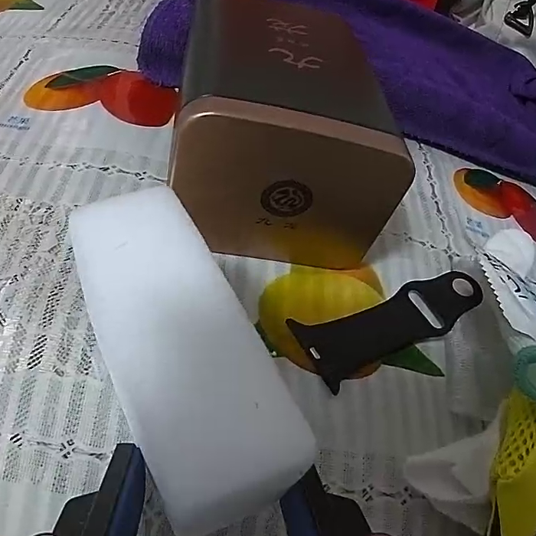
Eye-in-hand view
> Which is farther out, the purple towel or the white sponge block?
The purple towel.
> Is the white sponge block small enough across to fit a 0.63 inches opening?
No.
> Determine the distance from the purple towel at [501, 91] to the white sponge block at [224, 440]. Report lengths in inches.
17.1 inches.
